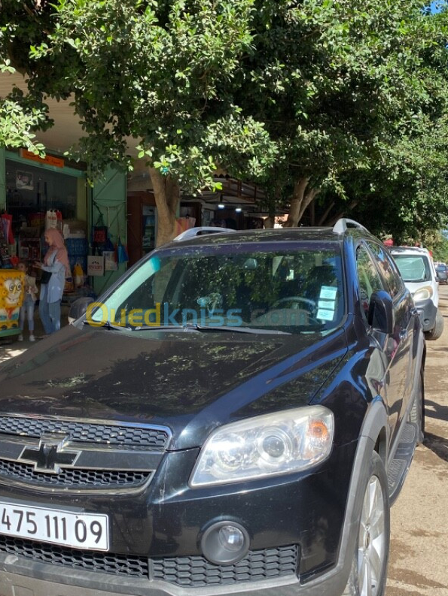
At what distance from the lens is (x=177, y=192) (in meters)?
7.78

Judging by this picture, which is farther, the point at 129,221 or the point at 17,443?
the point at 129,221

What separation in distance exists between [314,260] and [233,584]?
6.35 ft

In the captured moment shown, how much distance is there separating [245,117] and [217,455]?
521 centimetres

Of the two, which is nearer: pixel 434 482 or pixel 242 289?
pixel 242 289

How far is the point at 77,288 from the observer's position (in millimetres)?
14509

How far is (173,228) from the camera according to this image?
7655 mm

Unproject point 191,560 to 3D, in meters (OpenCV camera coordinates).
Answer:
(-0.11, 0.91, 2.26)

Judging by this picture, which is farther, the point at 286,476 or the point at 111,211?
the point at 111,211

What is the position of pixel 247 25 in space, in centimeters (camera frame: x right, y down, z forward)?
(20, -239, 586)

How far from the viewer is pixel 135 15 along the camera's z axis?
5365 mm

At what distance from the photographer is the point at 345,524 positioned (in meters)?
2.42

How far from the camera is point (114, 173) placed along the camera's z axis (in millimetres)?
15076

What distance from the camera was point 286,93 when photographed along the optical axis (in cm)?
699

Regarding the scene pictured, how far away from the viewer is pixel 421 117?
11779 mm

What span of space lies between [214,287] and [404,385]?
58.8 inches

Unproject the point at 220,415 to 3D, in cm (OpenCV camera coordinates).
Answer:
(-1, 43, 237)

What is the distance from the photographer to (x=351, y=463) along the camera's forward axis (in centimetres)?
252

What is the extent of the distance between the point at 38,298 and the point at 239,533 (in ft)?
34.6

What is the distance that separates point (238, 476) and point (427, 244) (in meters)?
44.3

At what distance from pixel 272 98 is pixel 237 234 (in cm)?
322

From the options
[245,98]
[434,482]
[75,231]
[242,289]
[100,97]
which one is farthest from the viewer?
[75,231]

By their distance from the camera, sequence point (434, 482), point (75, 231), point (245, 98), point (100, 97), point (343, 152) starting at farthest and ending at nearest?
point (75, 231), point (343, 152), point (245, 98), point (100, 97), point (434, 482)
